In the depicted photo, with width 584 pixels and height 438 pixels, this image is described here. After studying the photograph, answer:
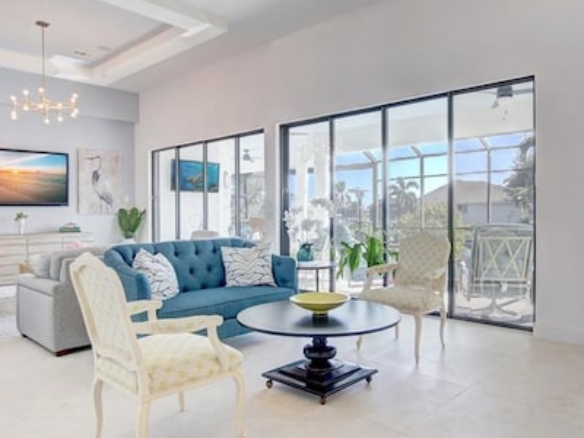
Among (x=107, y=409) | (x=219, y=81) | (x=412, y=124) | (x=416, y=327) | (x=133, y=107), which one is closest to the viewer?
(x=107, y=409)

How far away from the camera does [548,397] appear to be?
2.71 m

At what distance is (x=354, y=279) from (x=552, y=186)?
263 centimetres

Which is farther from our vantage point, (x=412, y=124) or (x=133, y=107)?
(x=133, y=107)

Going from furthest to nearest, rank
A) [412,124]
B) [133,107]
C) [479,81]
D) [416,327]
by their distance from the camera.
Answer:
1. [133,107]
2. [412,124]
3. [479,81]
4. [416,327]

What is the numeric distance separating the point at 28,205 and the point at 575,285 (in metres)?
8.22

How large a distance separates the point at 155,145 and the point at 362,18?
4991 millimetres

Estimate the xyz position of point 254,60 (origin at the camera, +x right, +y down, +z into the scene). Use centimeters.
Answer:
(-51, -229, 669)

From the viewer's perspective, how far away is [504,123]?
173 inches

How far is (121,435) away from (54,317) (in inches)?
71.9

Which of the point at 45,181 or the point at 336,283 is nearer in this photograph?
the point at 336,283

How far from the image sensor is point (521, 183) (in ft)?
14.0

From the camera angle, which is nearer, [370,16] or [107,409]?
[107,409]

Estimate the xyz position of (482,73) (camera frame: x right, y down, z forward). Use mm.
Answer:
(1857, -1413, 4305)

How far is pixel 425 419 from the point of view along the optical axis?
2.50 m

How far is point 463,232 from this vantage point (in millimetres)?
4717

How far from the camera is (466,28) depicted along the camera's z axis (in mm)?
4402

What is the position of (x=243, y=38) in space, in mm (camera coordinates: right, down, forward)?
(-642, -2448, 6304)

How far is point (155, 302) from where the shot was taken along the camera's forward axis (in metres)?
2.83

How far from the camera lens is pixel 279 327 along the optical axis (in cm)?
279

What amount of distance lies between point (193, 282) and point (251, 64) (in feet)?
12.2

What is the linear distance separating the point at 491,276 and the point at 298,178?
292cm

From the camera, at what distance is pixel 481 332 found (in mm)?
4217
